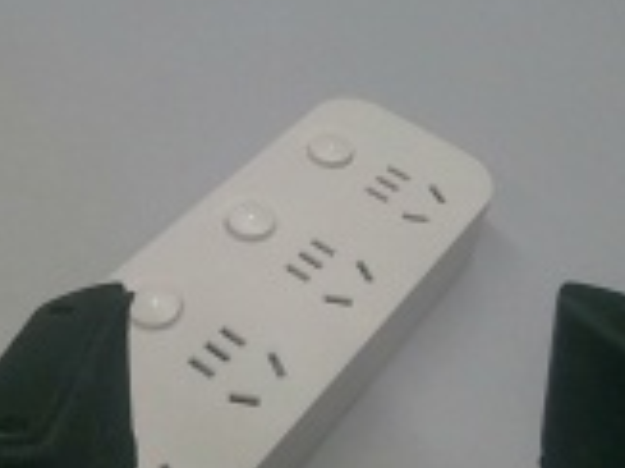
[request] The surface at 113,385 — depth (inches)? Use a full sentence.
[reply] The distance from the camera to the surface at 113,385 is 3.5 inches.
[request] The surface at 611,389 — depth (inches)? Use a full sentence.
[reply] The distance from the camera to the surface at 611,389 is 3.5 inches.
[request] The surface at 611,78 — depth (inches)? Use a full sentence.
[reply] The distance from the camera to the surface at 611,78 is 15.0 inches.
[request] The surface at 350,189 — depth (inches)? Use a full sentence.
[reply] The distance from the camera to the surface at 350,189 is 10.4 inches.
